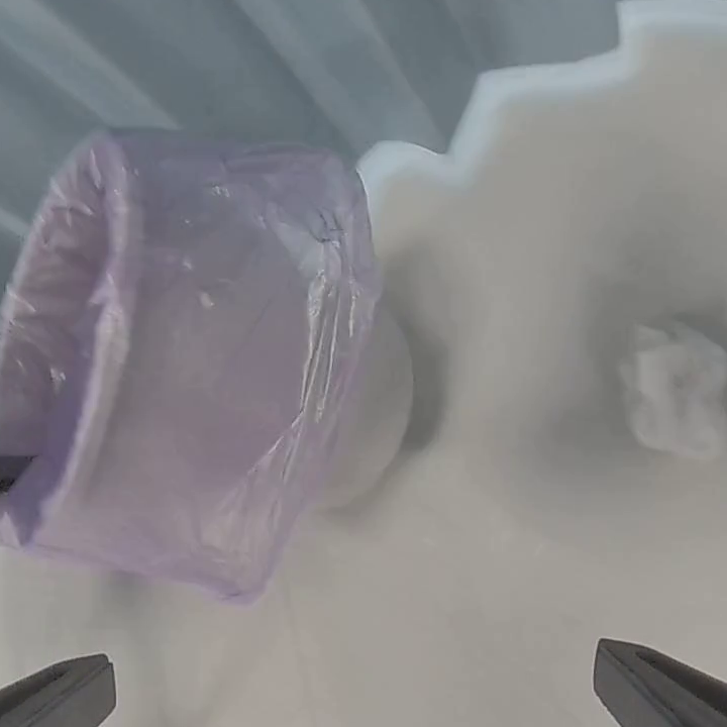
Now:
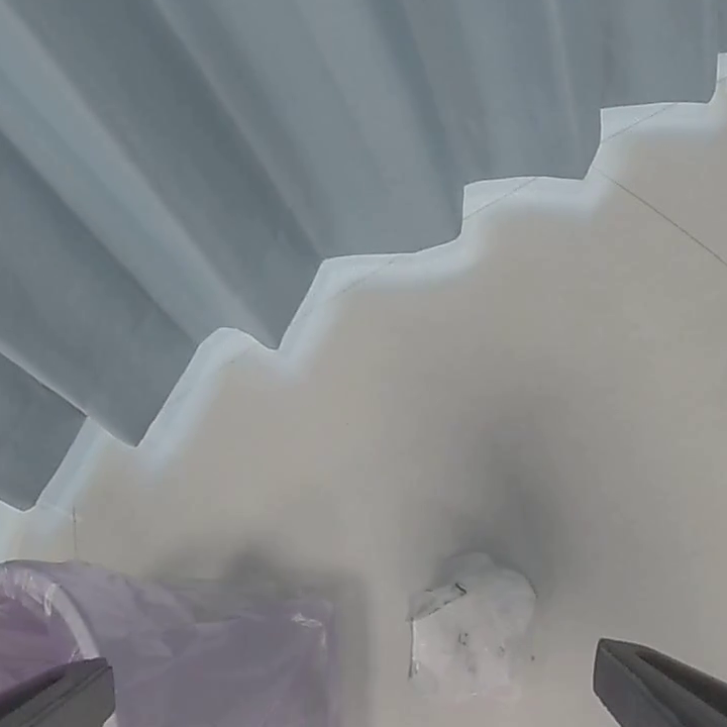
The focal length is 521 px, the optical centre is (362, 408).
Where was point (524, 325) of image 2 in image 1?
[692, 128]
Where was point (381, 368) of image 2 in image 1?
[551, 168]
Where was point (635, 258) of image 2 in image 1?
out of view
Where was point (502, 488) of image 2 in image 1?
[684, 268]
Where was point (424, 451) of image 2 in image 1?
[604, 238]
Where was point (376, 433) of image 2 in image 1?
[553, 225]
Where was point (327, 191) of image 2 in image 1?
out of view
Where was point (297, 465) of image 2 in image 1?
[472, 259]
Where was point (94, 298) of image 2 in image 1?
[265, 101]
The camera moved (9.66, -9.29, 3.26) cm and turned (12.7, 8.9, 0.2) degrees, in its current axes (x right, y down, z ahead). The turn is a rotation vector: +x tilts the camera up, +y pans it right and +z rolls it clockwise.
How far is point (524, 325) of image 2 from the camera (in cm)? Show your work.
Match in image 1: (692, 128)
Lens distortion: too large to triangulate
Estimated depth ≈ 49.7 cm
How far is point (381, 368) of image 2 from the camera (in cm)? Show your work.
Match in image 1: (551, 168)
Lens distortion: too large to triangulate
Estimated depth ≈ 54.7 cm
